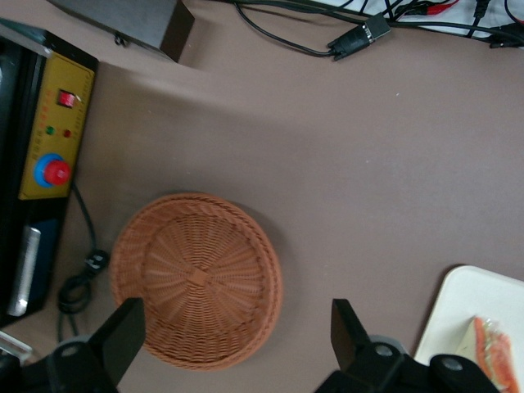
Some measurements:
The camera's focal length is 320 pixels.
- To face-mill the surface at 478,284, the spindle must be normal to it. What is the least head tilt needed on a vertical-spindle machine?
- 1 degree
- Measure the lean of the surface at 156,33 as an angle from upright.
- 84 degrees
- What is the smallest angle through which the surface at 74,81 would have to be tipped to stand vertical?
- 2 degrees
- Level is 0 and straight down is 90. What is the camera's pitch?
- 80 degrees
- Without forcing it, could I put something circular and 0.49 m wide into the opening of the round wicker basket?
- No
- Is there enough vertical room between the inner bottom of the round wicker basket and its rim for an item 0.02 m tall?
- Yes
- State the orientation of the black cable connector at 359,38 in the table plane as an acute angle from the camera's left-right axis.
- 28 degrees
